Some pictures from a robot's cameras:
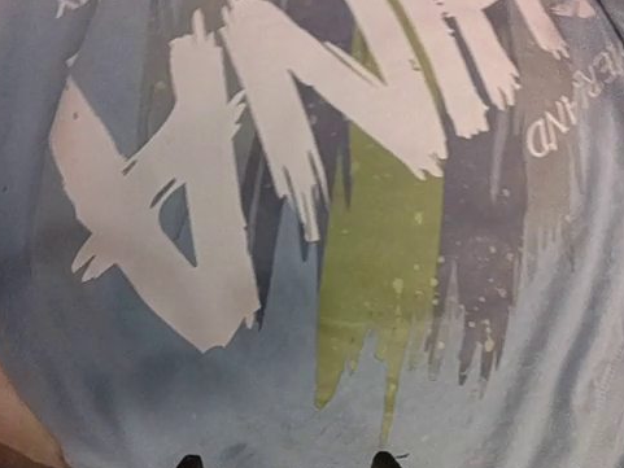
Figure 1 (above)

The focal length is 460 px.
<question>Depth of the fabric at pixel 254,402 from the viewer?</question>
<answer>6 in.</answer>
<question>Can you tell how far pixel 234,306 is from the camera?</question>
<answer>6 in.</answer>
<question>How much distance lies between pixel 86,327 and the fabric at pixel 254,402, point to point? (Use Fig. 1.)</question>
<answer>3 in.</answer>
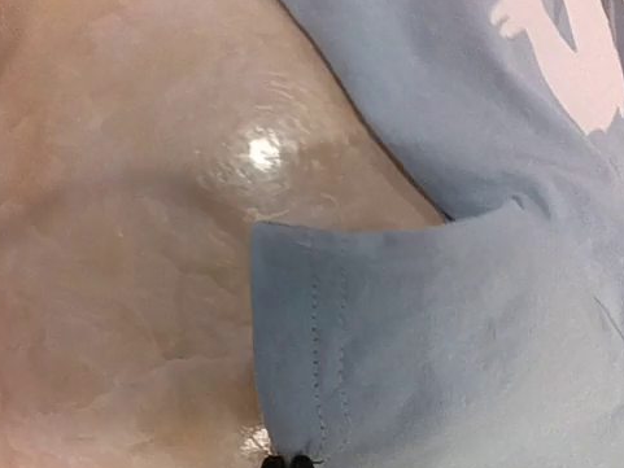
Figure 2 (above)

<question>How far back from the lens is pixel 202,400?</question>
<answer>5 in.</answer>
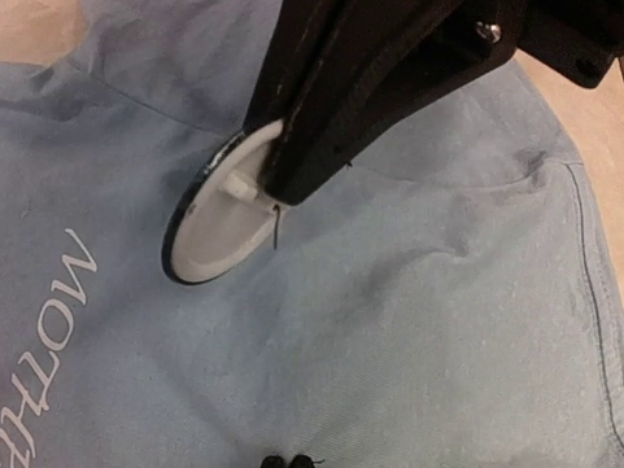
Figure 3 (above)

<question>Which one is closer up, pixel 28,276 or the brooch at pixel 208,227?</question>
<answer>The brooch at pixel 208,227.</answer>
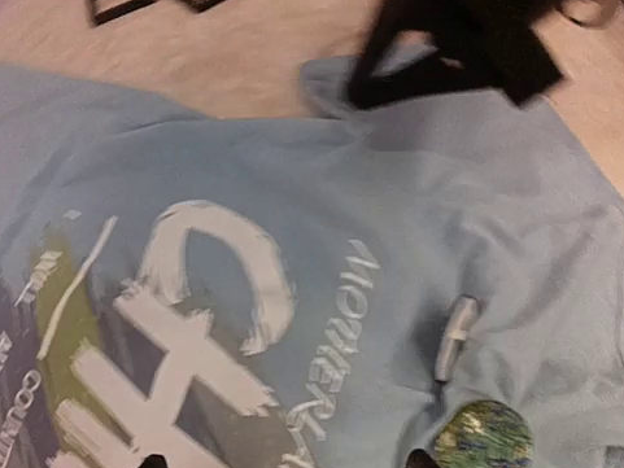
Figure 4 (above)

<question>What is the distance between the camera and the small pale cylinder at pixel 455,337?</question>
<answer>9 in.</answer>
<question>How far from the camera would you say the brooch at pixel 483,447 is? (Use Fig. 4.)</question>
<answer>7 in.</answer>
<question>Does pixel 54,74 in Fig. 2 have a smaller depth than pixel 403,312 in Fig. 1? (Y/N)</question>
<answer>Y.</answer>
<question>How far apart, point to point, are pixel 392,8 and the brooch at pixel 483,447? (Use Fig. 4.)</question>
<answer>8 in.</answer>
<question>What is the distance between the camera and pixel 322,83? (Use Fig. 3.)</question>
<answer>3 in.</answer>
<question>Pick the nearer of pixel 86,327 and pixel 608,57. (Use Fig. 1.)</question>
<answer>Pixel 86,327.</answer>
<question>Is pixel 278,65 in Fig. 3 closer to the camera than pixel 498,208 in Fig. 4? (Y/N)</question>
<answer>Y.</answer>
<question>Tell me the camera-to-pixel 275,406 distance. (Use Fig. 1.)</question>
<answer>6 in.</answer>
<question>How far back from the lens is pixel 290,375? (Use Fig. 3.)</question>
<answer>5 in.</answer>
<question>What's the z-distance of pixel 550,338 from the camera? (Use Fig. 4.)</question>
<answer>8 in.</answer>
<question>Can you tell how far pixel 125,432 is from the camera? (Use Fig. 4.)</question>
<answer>8 in.</answer>
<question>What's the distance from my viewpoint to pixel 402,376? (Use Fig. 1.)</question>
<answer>7 in.</answer>
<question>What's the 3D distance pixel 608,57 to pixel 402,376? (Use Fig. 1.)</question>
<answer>8 in.</answer>
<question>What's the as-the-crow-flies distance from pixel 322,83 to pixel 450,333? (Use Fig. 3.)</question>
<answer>3 in.</answer>
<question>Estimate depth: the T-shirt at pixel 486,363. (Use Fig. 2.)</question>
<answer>5 in.</answer>
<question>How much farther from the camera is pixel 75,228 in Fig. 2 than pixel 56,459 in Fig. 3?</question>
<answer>1 in.</answer>
